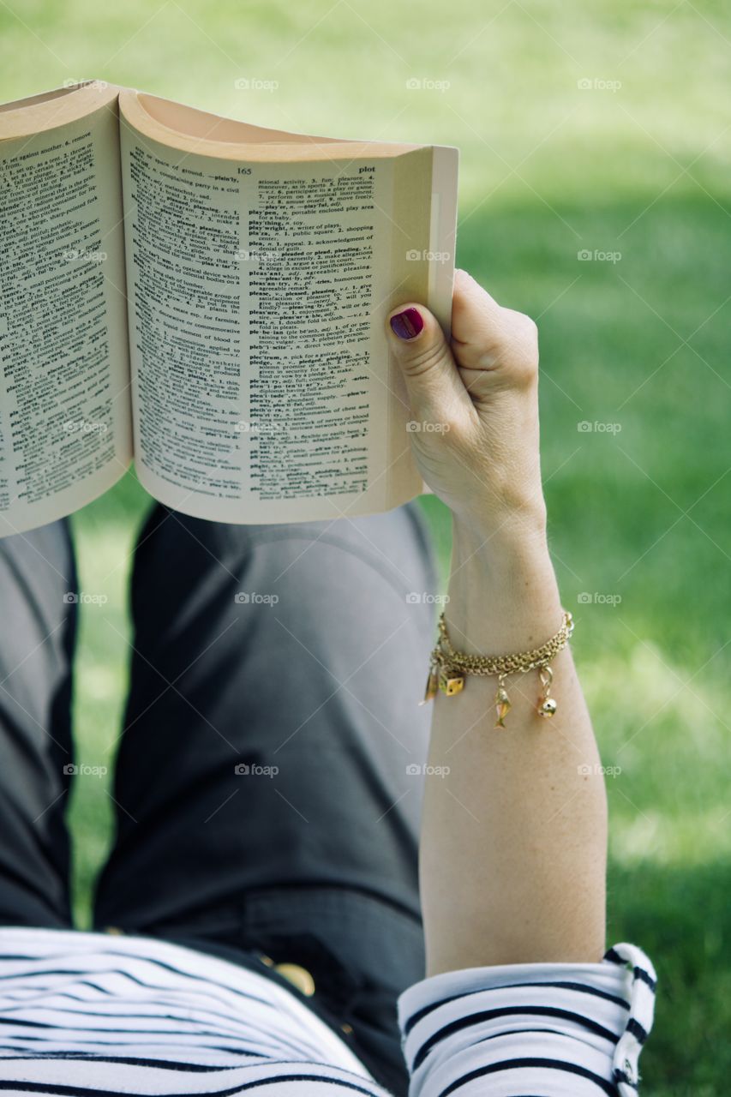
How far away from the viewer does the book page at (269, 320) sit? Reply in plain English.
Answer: The scene depth at the book page at (269, 320) is 801 millimeters.
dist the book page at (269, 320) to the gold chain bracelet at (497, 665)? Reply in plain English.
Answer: Measured in 3D, the distance from the book page at (269, 320) to the gold chain bracelet at (497, 665) is 190 millimeters.
